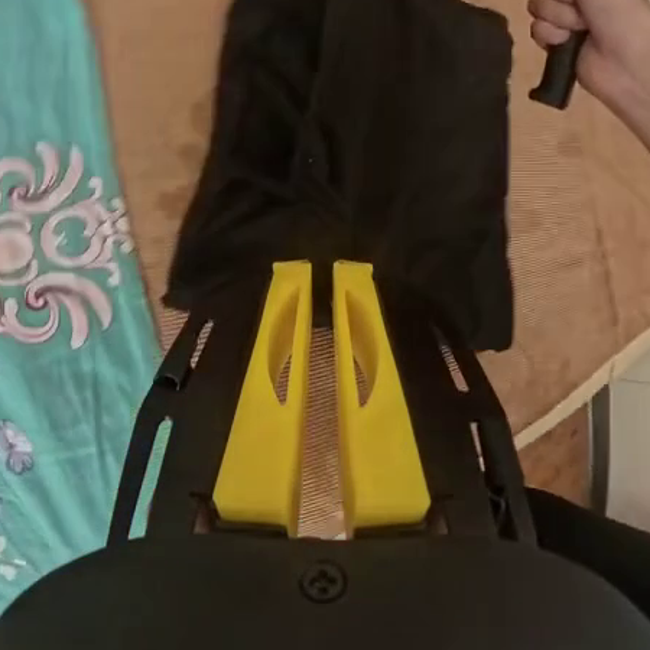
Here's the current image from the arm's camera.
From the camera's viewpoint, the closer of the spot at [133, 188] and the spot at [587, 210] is the spot at [133, 188].
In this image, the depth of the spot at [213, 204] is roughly 30.9 cm.
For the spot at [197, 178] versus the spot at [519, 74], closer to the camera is the spot at [197, 178].
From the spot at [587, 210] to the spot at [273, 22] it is 50.0 cm.
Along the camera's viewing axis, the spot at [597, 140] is 53.7 cm out.
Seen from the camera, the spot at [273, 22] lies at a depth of 31.4 cm.
